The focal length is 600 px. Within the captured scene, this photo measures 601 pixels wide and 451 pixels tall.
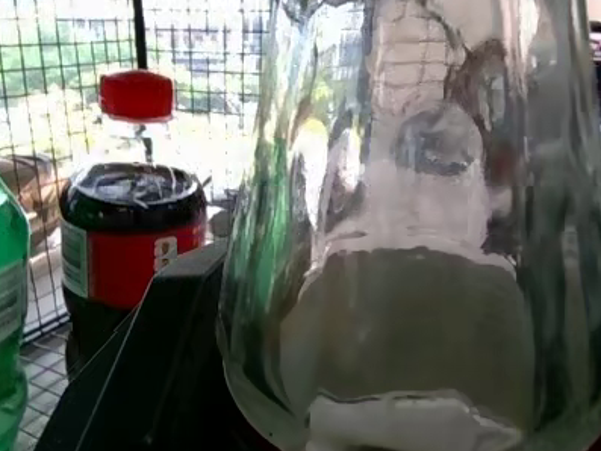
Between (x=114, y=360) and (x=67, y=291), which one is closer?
(x=114, y=360)

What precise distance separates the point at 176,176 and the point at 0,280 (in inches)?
3.08

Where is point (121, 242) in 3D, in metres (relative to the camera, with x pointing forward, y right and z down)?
(0.245, -0.071, 0.007)

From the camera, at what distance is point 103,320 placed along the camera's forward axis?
262mm

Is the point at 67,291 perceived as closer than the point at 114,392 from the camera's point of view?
No

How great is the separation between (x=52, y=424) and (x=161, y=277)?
20 millimetres

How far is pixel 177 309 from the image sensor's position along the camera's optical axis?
0.070 metres

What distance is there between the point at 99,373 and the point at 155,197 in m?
0.188

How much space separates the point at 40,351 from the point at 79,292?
92mm

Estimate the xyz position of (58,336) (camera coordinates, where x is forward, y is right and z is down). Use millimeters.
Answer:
(344, -134, 62)

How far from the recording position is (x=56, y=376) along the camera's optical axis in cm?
31.2

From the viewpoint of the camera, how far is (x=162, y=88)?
0.808 feet

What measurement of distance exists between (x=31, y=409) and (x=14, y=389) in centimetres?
4.6

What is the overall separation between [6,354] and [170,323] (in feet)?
0.654

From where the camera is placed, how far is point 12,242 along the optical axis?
22.5 centimetres

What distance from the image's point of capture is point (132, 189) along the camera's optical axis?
247 millimetres

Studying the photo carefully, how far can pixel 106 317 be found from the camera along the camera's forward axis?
0.261 meters

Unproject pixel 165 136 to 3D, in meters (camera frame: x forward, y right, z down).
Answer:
(0.261, -0.057, -0.038)

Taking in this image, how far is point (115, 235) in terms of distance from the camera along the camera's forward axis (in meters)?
0.244

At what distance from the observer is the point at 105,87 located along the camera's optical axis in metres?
0.240
